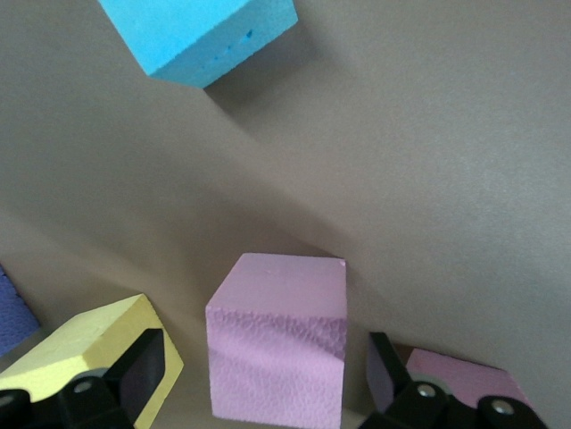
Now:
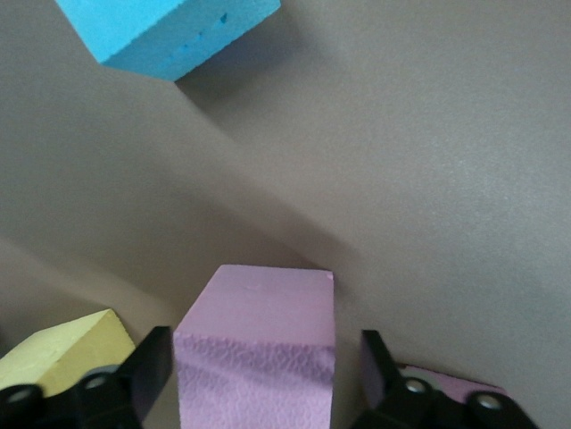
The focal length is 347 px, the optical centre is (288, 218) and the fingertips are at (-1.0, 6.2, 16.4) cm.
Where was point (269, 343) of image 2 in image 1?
[288, 316]
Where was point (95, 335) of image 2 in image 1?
[130, 316]
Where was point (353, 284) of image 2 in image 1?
[364, 271]
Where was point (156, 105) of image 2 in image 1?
[187, 109]
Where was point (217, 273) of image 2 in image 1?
[240, 259]
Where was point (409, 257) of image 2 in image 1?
[416, 246]
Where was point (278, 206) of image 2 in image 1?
[295, 199]
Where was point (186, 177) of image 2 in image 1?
[212, 174]
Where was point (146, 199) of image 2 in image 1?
[177, 194]
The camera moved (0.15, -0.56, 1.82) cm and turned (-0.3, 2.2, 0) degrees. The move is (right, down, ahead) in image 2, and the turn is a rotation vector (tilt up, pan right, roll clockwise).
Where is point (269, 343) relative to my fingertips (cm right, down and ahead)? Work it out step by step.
Match in image 1: (288, 316)
Lens distortion: small
Corrected for the turn = (288, 316) rotated by (0.3, -2.2, 0) degrees = (275, 314)
Parallax in y = 314 - 343 = -29 px
Pixels from centre = 314 - 218 = 96 px
Depth = (focal length · move down - pixels from centre · move ahead) / parallax = (347 · (-0.56) - 96 · 1.82) / (-29) = (-194.32 - 174.72) / (-29) = -369.04 / (-29) = 12.7 cm
Right of the camera = (x - centre x) · depth / focal length = (269 - 288) · 12.7 / 347 = -0.7 cm
Down from the camera = (y - centre y) · depth / focal length = (343 - 218) · 12.7 / 347 = 4.6 cm
From the fingertips = (right, down, depth) - fingertips = (-0.7, 4.6, 12.7) - (-1.0, 6.2, 16.4) = (0.3, -1.6, -3.7) cm
Between the fingers? no
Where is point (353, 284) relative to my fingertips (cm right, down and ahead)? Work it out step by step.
Match in image 1: (364, 271)
Lens distortion: small
Corrected for the turn = (364, 271) rotated by (0.3, -2.2, 0) degrees = (350, 269)
Parallax in y = 269 - 284 = -15 px
Pixels from centre = 269 - 218 = 51 px
Depth = (focal length · move down - pixels from centre · move ahead) / parallax = (347 · (-0.56) - 51 · 1.82) / (-15) = (-194.32 - 92.82) / (-15) = -287.14 / (-15) = 19.1 cm
Right of the camera = (x - centre x) · depth / focal length = (353 - 288) · 19.1 / 347 = 3.6 cm
Down from the camera = (y - centre y) · depth / focal length = (284 - 218) · 19.1 / 347 = 3.6 cm
From the fingertips = (right, down, depth) - fingertips = (3.6, 3.6, 19.1) - (-1.0, 6.2, 16.4) = (4.6, -2.6, 2.7) cm
Between the fingers? no
